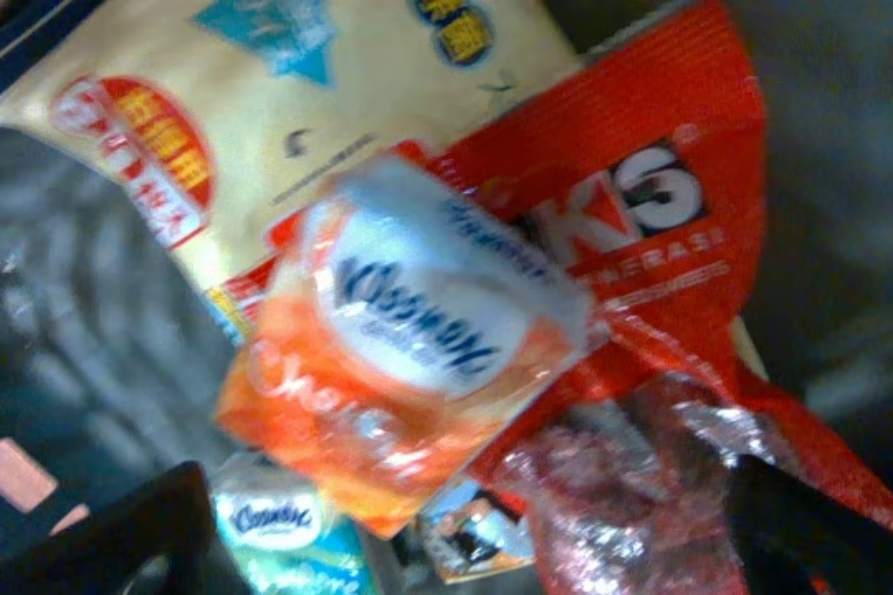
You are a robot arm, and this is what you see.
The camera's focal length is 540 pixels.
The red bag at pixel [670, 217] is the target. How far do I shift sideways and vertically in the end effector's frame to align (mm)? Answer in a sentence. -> To line the gripper up with the red bag at pixel [670, 217] in its own frame, it should move 42 mm to the right and 38 mm up.
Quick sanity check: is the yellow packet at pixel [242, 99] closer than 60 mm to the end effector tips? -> No
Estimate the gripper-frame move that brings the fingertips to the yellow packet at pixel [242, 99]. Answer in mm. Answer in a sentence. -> In the end effector's own frame, reaching the yellow packet at pixel [242, 99] takes a move of 49 mm to the left, 60 mm up and 52 mm forward.
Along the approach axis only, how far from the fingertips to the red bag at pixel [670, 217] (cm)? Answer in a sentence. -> Along the gripper's pointing direction, the red bag at pixel [670, 217] lies ahead of the fingertips by 3.7 cm.
